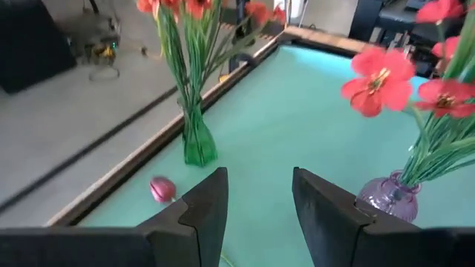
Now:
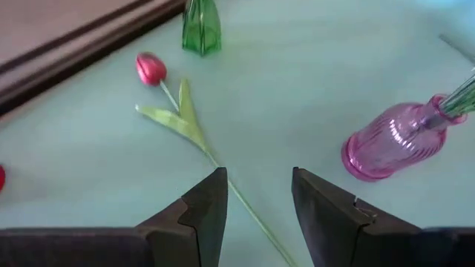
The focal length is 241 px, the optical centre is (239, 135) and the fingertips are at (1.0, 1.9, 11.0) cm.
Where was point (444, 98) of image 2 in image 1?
[400, 173]
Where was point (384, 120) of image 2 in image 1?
[364, 197]
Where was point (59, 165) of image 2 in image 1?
out of view
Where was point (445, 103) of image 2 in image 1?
[402, 177]
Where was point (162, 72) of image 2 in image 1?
[172, 190]
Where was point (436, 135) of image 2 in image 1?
[407, 203]
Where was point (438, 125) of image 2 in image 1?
[404, 196]
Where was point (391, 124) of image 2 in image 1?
[371, 199]
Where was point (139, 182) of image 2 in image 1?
out of view
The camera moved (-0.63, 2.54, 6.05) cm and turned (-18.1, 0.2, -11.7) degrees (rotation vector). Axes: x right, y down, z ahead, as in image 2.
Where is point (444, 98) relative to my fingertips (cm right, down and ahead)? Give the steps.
Match in image 1: (400, 173)
Lens distortion: small
Without the rotation = (400, 173) rotated by (18.1, -0.2, 11.7) degrees = (392, 128)
Disparity in x = 392 - 444 = -52 px
Pixels from centre = 392 - 239 = 153 px
Depth = (focal length * move right - pixels from centre * move ahead) / disparity = (241 * (-0.63) - 153 * 6.05) / (-52) = (-151.83 - 925.65) / (-52) = -1077.48 / (-52) = 20.7 cm
Right of the camera ~ 17.8 cm
Down from the camera ~ -3.3 cm
From the fingertips = (right, down, depth) - fingertips = (17.8, -3.3, 20.7) - (1.0, 1.9, 11.0) = (16.8, -5.2, 9.7) cm
Is that point where the fingertips would close? no
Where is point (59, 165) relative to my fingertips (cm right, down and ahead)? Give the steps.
Match in image 1: out of view, so can't triangulate
Depth by eye ~ 27.0 cm
Right of the camera ~ -20.5 cm
Down from the camera ~ 3.4 cm
From the fingertips = (right, down, depth) - fingertips = (-20.5, 3.4, 27.0) - (1.0, 1.9, 11.0) = (-21.5, 1.5, 16.0) cm
Is that point where the fingertips would close? no
